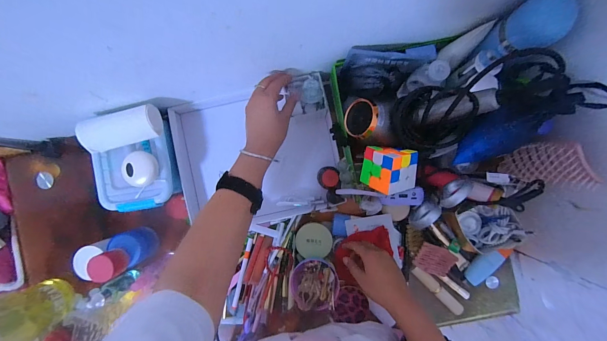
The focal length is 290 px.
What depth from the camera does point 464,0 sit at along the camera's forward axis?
415 millimetres

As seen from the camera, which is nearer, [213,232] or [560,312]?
[213,232]

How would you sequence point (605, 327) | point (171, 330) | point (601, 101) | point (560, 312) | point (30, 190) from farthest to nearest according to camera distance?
point (30, 190) > point (560, 312) > point (605, 327) > point (601, 101) > point (171, 330)

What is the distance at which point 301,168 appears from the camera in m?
0.587

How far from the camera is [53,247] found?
0.613m

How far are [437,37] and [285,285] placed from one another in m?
0.502

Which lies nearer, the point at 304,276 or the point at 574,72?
the point at 574,72

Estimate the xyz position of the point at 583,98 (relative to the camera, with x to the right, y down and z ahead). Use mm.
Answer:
(332, -85, 343)

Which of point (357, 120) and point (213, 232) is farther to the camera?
point (357, 120)

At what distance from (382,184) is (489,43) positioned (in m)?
0.253

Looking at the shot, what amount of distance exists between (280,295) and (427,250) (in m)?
0.297

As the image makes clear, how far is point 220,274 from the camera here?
0.351 meters

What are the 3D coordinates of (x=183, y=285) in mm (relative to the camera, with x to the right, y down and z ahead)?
(-133, 127, 320)

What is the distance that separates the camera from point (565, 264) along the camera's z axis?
0.457 m

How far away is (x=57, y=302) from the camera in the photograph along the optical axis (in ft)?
1.839

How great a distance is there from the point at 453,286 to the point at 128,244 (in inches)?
24.65

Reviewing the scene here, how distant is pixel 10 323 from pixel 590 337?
974 millimetres

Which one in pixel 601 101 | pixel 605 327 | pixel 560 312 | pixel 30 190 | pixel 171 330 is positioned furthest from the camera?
pixel 30 190

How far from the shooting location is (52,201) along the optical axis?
2.020 ft

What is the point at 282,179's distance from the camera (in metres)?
0.593

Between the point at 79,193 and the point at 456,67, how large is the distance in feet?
2.523

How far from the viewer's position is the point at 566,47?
361 mm

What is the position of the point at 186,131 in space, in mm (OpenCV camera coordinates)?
(-242, -80, 597)
